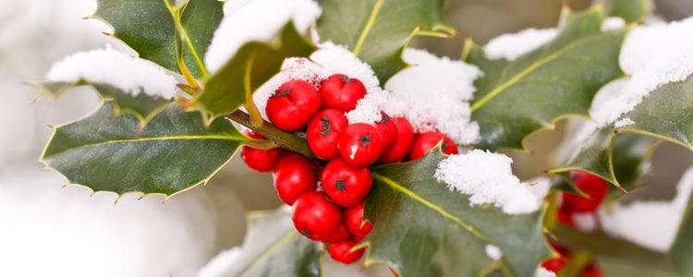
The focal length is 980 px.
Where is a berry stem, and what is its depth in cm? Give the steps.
Location: (273, 134)
Edge pixels: (228, 114), (314, 156)
Apparent span = √((314 − 228)² + (156 − 114)²) = 96 px
Physical span ≈ 1.7 cm
Depth = focal length × physical span ÷ apparent span = 980 × 1.7 ÷ 96 = 17.4 cm
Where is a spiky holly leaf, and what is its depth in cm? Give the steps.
Location: (140, 151)
Edge pixels: (42, 153), (246, 138)
Apparent span = √((246 − 42)² + (153 − 138)²) = 205 px
Physical span ≈ 3.7 cm
Depth = focal length × physical span ÷ apparent span = 980 × 3.7 ÷ 205 = 17.7 cm
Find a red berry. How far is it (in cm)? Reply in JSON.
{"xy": [293, 105], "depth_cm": 16.8}
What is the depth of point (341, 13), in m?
0.200
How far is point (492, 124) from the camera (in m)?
0.196
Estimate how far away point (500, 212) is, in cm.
15.4
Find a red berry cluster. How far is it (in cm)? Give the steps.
Location: (334, 159)
Edge pixels: (334, 76), (334, 258)
Apparent span = 258 − 76 = 182 px
Physical span ≈ 3.2 cm
Depth = focal length × physical span ÷ apparent span = 980 × 3.2 ÷ 182 = 17.2 cm
